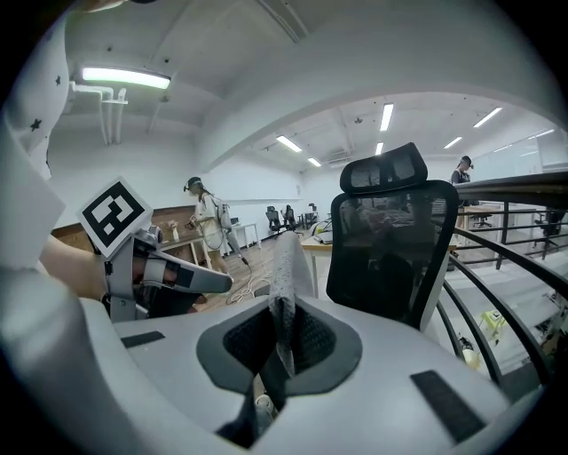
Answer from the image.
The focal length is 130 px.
<question>Between the spot at 266,261 and the spot at 248,214, what's closest to the camera?</question>
<answer>The spot at 266,261</answer>
<question>How far back from the lens is the spot at 351,112 in centimeters?</question>
<answer>251 cm</answer>
<question>From this vantage point, how far off is the spot at 373,247 in centimeters?</question>
<answer>45 cm</answer>
<question>I need to know which is nearer the camera, the spot at 382,293 or the spot at 354,219.</question>
<answer>The spot at 382,293</answer>
<question>i need the depth for the spot at 344,116
Measure in centimeters.</question>
<answer>270 cm</answer>
